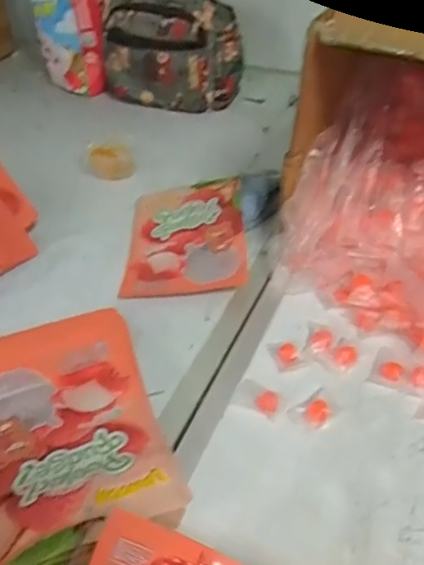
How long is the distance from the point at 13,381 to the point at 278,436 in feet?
0.86

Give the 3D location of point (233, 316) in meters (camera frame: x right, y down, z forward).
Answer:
(0.025, 0.040, 0.623)

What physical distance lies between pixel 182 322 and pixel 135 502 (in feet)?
0.82

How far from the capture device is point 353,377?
54.0 cm

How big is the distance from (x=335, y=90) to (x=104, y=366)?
40.4 centimetres

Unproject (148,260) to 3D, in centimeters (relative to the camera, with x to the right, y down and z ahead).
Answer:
(-8.4, -2.8, 69.9)

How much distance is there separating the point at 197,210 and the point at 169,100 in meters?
0.38

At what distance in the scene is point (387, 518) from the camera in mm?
443

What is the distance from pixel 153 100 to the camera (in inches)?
41.22

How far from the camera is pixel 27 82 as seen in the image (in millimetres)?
1222

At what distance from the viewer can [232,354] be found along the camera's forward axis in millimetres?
578

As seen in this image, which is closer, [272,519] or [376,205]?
[272,519]

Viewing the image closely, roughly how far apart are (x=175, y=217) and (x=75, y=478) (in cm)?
40.9

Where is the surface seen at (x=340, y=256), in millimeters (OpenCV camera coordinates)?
(144, -29, 599)

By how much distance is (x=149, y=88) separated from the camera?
3.369ft

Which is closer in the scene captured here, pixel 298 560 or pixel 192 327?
pixel 298 560

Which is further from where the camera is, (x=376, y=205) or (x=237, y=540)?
(x=376, y=205)

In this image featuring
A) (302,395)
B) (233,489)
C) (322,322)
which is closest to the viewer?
(233,489)

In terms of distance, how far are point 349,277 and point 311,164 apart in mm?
139

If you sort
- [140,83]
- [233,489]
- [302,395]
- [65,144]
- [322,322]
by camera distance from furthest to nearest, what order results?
1. [65,144]
2. [140,83]
3. [322,322]
4. [302,395]
5. [233,489]

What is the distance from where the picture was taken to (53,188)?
135.2 cm

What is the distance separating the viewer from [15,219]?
2.424 feet

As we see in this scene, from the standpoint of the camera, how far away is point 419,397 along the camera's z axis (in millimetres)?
520
